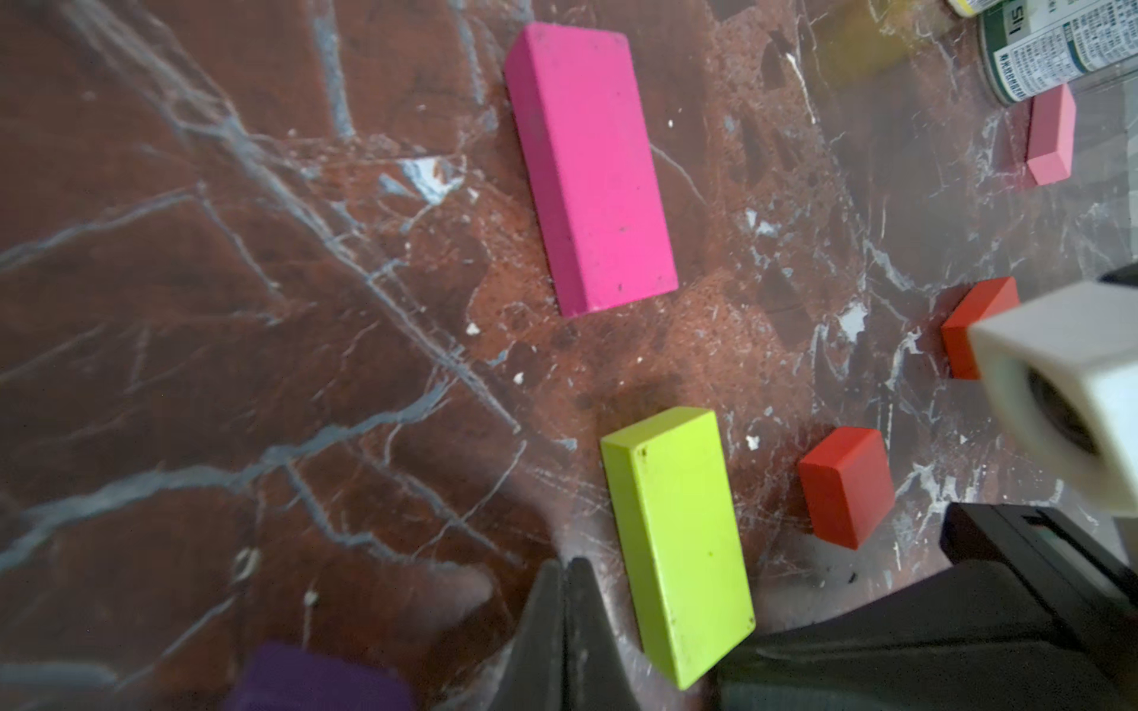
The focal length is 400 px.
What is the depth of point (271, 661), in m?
0.069
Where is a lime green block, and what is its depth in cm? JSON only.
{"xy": [665, 467], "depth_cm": 9.7}
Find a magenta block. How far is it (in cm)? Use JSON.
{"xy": [571, 80], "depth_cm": 8.9}
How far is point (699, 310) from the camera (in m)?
0.126
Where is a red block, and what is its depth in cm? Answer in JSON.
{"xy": [843, 470], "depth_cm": 13.6}
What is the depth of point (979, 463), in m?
0.224
